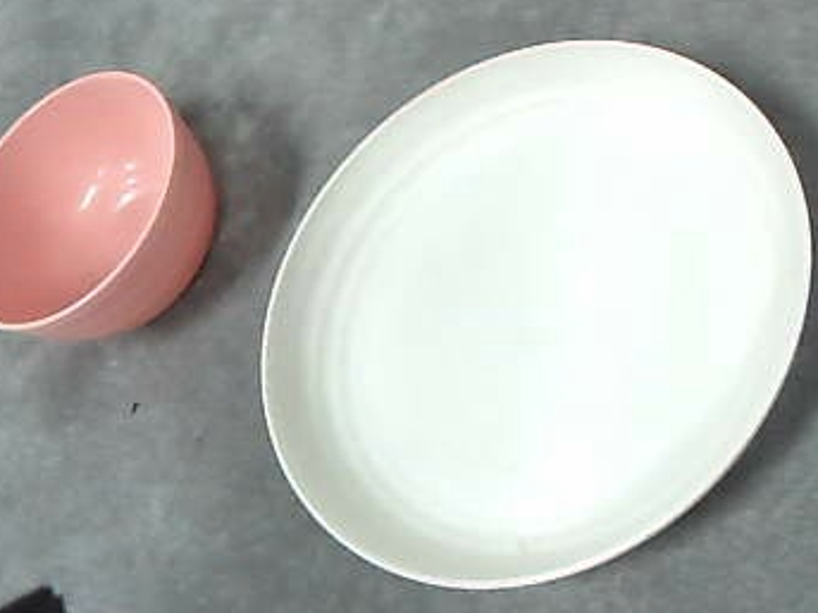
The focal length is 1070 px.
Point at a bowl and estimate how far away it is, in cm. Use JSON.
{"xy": [84, 232], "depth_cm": 50.0}
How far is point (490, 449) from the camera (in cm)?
36.5
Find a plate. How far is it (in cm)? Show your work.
Pixel: (540, 304)
Endpoints: (324, 527), (750, 100)
Size in the image = sqrt((750 - 324)**2 + (527 - 100)**2) = 603 px
True size ~ 19.8 cm
Depth = focal length * true size / size in the image = 1070 * 19.8 / 603 = 35.1 cm
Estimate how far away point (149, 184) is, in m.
0.494
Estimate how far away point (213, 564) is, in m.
0.409
